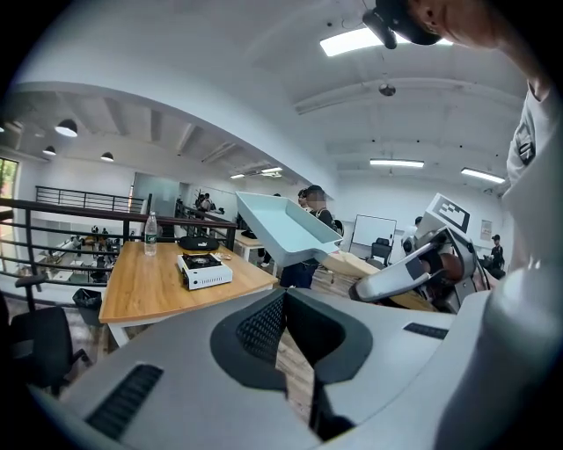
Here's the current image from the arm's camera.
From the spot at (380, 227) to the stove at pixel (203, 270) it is 4.31 metres.
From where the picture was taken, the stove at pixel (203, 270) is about 0.66 metres away.
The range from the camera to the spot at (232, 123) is 1.42 metres.
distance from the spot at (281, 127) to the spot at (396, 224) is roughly 3.90 metres
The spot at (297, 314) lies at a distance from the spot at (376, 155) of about 4.32 metres.
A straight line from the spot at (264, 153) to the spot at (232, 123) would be 0.65 metres long.
